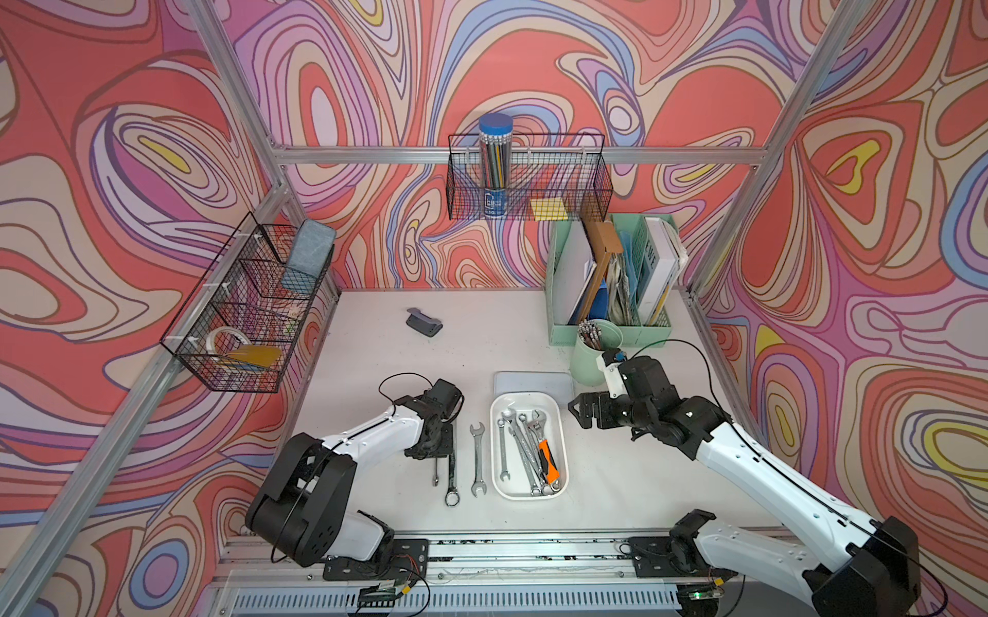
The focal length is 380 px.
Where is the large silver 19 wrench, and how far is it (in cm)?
(510, 416), 93.6 cm
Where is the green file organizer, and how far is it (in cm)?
(627, 269), 94.5 cm
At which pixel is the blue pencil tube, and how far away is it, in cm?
(495, 163), 77.0 cm
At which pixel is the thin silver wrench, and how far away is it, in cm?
(500, 421), 93.0 cm
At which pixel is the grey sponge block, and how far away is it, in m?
(314, 242), 0.823 m
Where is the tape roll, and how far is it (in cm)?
(210, 342), 66.8 cm
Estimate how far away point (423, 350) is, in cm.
108.4
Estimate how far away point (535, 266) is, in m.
1.206
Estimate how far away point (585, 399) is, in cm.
71.0
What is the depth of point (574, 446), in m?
0.904
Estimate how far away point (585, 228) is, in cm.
98.3
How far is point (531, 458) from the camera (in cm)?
87.3
